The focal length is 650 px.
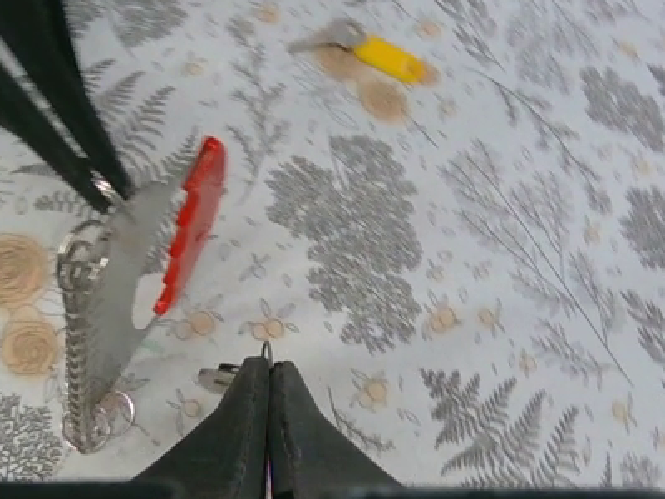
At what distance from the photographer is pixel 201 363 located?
0.309 metres

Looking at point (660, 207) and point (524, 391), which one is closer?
point (524, 391)

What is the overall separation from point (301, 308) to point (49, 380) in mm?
128

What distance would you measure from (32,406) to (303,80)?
23.9 centimetres

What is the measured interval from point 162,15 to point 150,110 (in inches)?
2.70

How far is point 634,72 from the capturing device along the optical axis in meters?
0.478

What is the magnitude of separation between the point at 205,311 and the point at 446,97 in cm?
21.0

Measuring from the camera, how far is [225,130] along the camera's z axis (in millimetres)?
368

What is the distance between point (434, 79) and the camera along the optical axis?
0.426m

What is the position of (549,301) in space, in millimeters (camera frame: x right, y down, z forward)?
(122, 30, 379)

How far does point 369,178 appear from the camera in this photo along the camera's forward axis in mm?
380

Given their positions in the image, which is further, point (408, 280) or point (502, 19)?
point (502, 19)

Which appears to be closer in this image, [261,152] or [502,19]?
[261,152]

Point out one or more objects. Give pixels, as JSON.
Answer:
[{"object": "keyring", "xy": [172, 230]}]

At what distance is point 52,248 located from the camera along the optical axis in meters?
0.312

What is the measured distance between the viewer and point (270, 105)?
1.257ft

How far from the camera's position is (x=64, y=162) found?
0.512ft

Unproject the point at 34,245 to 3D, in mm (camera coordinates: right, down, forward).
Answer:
(-147, -2, 310)
